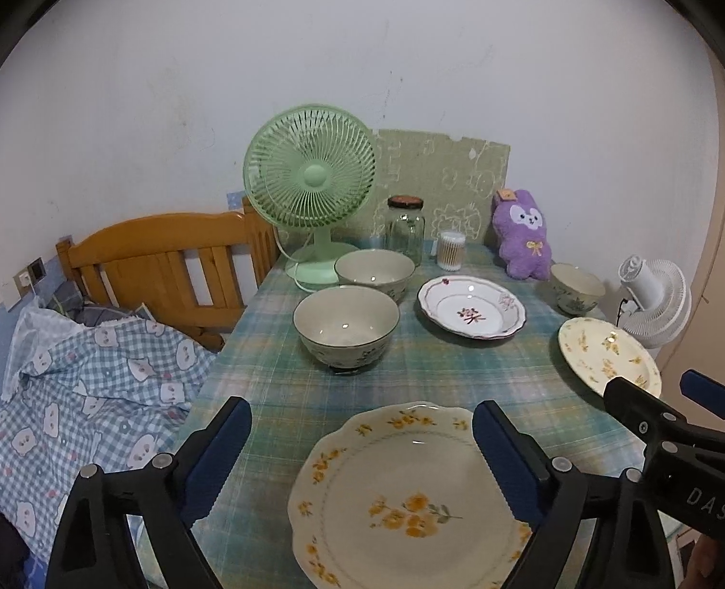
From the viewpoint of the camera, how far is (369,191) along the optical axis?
47.6 cm

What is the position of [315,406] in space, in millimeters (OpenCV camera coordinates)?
(-53, 125, 314)

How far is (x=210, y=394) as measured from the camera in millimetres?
319

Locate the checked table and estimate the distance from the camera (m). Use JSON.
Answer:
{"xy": [454, 376], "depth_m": 0.351}

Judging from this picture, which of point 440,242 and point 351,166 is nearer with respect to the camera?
point 351,166

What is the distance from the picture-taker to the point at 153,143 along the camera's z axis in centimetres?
56.8

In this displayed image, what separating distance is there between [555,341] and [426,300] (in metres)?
0.230

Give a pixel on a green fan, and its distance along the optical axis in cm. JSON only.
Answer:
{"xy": [309, 175], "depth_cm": 40.7}

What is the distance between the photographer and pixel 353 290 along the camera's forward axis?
1.303ft

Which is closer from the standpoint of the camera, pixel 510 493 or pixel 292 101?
pixel 510 493

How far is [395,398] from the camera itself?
0.323 metres

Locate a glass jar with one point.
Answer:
(406, 228)

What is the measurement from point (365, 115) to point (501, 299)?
0.477m

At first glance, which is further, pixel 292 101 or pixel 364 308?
pixel 292 101

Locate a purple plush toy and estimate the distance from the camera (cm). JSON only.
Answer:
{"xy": [524, 232], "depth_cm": 56.7}

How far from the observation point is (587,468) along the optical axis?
0.693 feet

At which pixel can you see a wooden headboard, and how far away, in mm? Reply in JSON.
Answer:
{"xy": [166, 266], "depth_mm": 734}

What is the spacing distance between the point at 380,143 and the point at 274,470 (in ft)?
2.094

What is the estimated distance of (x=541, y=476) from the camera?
0.193 ft

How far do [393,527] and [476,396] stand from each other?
0.187 metres

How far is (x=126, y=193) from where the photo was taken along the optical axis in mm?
633

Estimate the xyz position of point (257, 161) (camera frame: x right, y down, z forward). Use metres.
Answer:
(-0.157, -0.204, 0.396)
